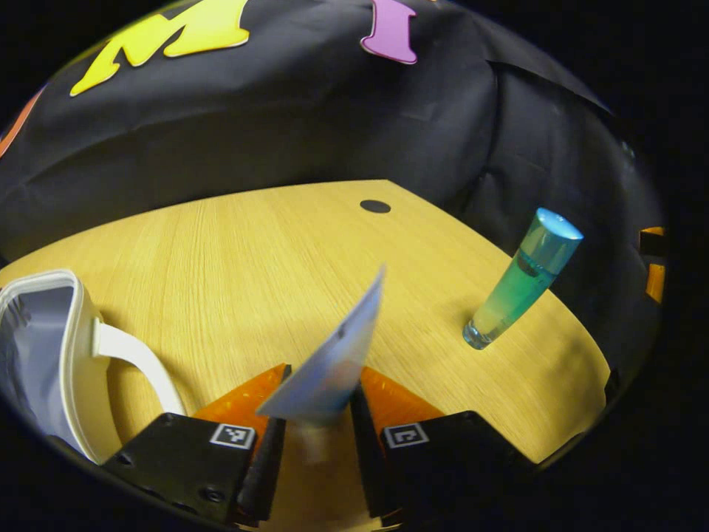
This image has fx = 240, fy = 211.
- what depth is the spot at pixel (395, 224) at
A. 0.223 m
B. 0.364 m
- B. 0.364 m
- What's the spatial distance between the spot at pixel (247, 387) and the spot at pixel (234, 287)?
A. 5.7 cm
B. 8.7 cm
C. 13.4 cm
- C. 13.4 cm
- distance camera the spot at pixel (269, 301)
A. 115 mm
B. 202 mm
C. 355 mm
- B. 202 mm
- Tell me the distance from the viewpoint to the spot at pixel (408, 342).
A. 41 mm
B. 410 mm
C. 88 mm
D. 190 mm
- D. 190 mm
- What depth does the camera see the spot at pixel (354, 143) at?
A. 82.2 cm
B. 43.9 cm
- B. 43.9 cm
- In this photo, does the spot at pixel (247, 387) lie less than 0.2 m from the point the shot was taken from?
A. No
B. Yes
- B. Yes
